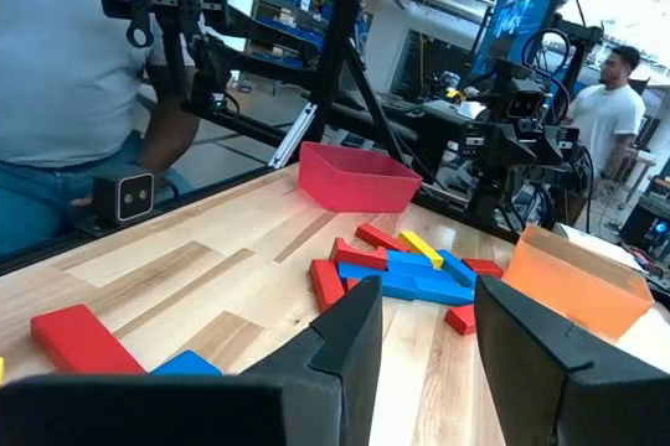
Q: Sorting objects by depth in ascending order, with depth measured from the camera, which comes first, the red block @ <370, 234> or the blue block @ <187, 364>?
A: the blue block
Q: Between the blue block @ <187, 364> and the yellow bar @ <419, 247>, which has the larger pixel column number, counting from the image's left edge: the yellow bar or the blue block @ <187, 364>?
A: the yellow bar
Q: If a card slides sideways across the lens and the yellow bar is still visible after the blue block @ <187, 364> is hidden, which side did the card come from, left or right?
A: left
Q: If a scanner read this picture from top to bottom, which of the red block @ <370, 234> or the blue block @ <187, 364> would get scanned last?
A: the blue block
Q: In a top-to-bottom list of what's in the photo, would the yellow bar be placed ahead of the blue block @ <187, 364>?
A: yes
